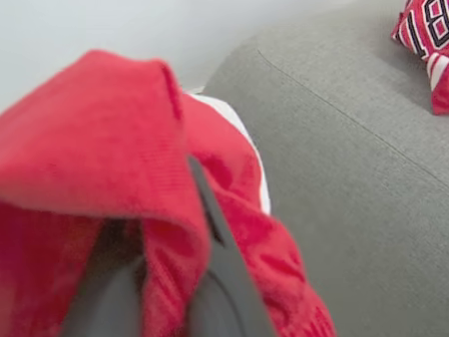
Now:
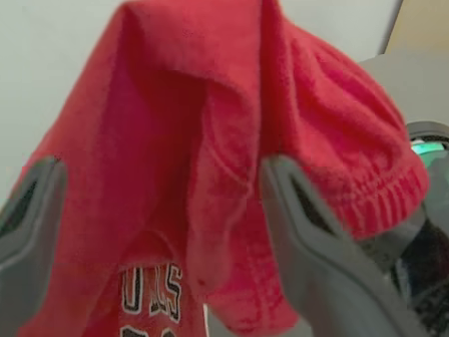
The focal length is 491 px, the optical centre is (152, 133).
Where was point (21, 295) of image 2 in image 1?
on the gripper
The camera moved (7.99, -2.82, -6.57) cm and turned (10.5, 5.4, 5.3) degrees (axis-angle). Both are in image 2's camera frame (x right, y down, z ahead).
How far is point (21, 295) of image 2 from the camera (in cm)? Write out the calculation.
Match in image 1: it moves with the camera, so can't triangulate
Depth ≈ 8.2 cm
